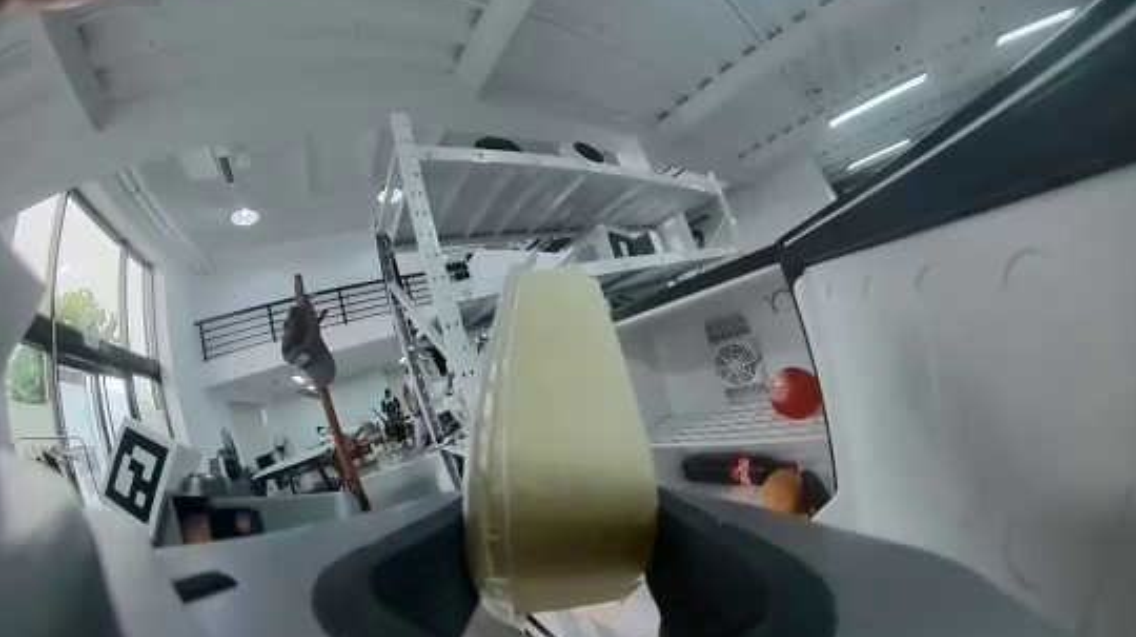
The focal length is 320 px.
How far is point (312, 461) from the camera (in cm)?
206.6
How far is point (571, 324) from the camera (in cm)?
11.2
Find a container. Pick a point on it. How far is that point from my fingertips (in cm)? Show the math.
Where the fingertips would meet: at (550, 487), depth ~ 10.7 cm
Container: at (558, 434), depth ~ 8.3 cm
Forward = object depth - fingertip depth = 8.3 - 10.7 = -2.4 cm
Right of the fingertips ~ 0.4 cm
Down from the fingertips ~ -2.8 cm
Total distance = sqrt(forward**2 + right**2 + down**2) = sqrt((-2.4)**2 + 0.4**2 + (-2.8)**2) = 3.7 cm
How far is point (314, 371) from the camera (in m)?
0.805
